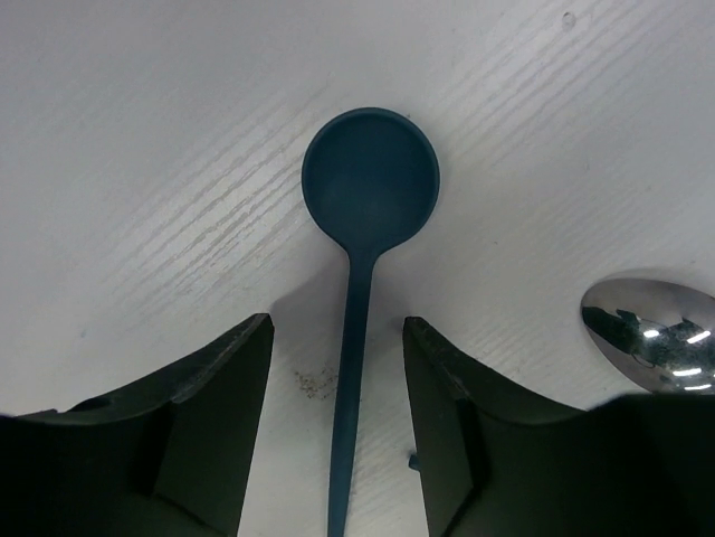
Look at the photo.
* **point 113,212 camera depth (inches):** 5.8
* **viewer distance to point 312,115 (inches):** 5.4
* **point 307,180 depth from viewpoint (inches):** 5.2
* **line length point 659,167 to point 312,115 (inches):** 4.3
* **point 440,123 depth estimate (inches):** 5.3
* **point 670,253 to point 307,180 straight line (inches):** 4.6
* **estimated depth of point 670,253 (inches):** 5.4
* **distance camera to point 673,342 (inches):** 5.3
